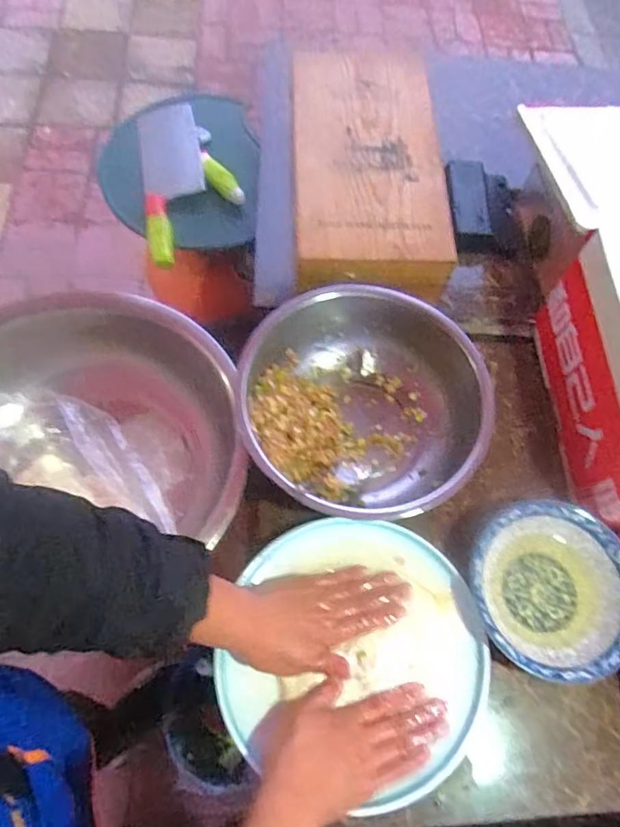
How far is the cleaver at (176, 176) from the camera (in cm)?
78.0
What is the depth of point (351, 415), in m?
0.537
